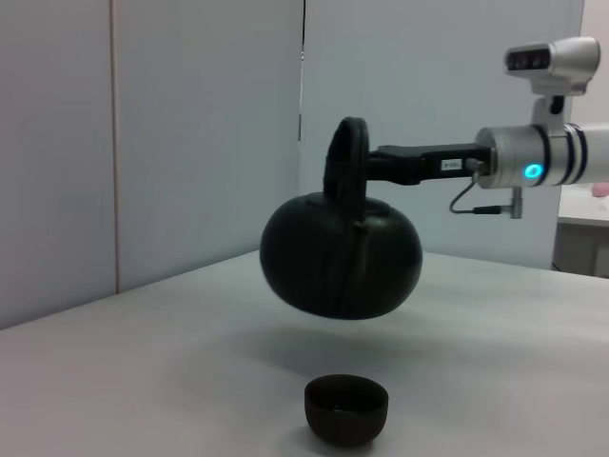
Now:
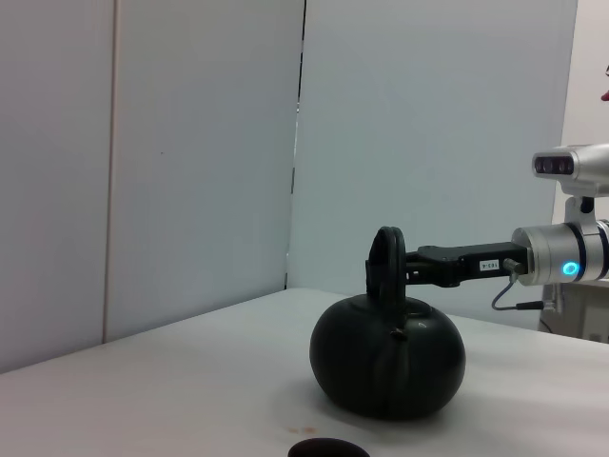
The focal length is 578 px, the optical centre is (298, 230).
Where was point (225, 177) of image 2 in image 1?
[229, 125]
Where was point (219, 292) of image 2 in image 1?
[228, 242]
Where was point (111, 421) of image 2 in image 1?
[128, 366]
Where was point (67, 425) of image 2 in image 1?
[84, 370]
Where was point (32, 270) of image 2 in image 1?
[41, 223]
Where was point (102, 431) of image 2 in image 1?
[119, 375]
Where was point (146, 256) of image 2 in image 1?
[153, 207]
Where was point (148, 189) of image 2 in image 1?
[153, 139]
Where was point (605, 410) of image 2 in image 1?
out of view
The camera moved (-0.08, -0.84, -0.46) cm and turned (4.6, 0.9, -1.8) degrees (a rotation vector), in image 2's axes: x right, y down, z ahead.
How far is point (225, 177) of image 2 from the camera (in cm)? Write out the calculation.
Same point in image 1: (229, 125)
Lens distortion: small
With the camera's turn undone = (229, 125) rotated by (-4.6, -0.9, 1.8) degrees = (223, 170)
Parallax in y = 170 − 177 = -7 px, too small to triangulate
Depth by eye ≈ 79.5 cm
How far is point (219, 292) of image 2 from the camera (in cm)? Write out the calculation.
Same point in image 1: (228, 242)
Lens distortion: small
With the camera's turn undone = (228, 242) rotated by (-4.6, -0.9, 1.8) degrees = (217, 286)
Parallax in y = 286 − 292 = -6 px, too small to triangulate
Depth by eye ≈ 81.7 cm
